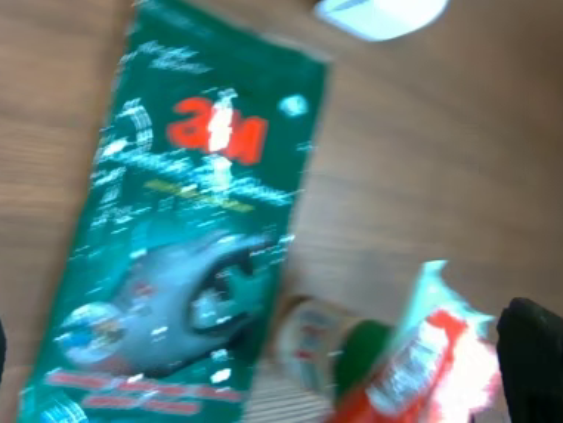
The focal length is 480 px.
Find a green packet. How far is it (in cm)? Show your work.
Location: (161, 306)
Edge pixels: (85, 202), (282, 260)
Apparent size = sqrt((282 - 85)^2 + (260 - 202)^2) = 205 px
Physical size ≈ 12.6 cm
Distance from the camera = focal length * physical size / apparent size = 480 * 12.6 / 205 = 29.5 cm
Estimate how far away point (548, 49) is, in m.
0.640
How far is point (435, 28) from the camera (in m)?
0.477
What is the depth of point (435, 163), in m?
0.490
